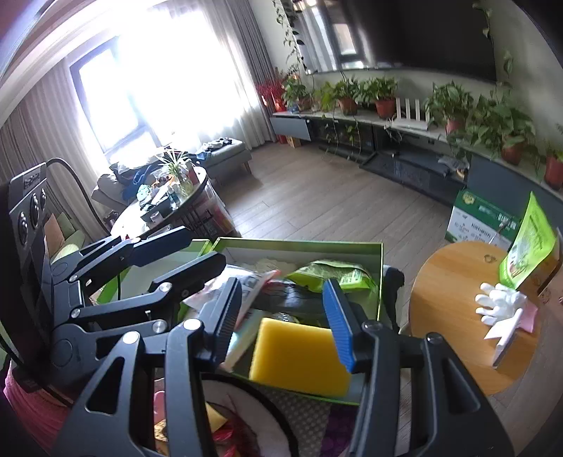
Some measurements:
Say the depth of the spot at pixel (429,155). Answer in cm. 109.3
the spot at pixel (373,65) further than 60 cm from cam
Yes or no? yes
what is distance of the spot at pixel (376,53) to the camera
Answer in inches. 37.7
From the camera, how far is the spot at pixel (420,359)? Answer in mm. 60
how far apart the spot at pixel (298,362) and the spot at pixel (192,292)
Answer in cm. 12.2
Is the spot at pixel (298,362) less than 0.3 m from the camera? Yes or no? yes
